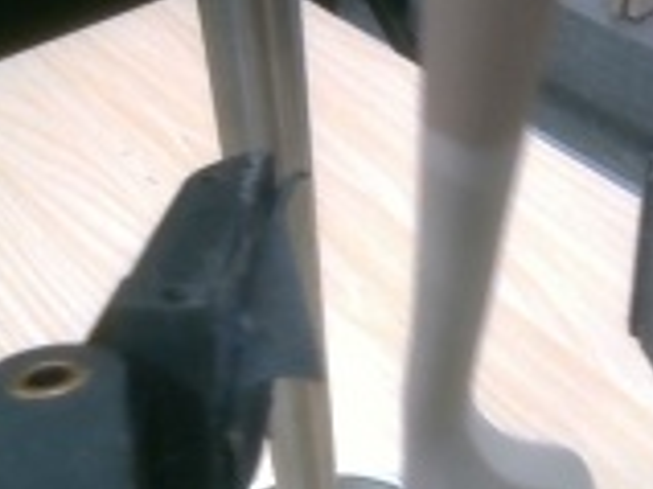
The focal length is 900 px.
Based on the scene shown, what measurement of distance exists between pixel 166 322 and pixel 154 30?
618 millimetres

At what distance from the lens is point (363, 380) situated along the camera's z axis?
0.436 meters

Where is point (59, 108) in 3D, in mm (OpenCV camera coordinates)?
(-175, -90, 594)

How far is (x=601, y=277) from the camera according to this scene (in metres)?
0.475

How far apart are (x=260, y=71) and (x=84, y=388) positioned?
0.096 meters

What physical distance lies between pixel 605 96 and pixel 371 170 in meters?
1.314

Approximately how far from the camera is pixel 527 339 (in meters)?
0.449

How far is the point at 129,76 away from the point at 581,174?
1.022 ft

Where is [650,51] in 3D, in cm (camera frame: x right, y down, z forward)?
(68.3, -40.5, 181.2)

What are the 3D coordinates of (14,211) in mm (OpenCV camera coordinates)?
(-179, -20, 526)

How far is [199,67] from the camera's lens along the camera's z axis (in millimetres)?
624

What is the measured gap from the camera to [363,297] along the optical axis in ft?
1.546

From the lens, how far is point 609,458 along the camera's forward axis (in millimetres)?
402

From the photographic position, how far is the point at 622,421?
1.362 feet

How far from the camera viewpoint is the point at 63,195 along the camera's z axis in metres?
0.534

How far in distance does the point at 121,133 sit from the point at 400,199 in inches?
7.35

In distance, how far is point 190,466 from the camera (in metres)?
0.079

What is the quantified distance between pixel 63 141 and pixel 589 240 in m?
0.327
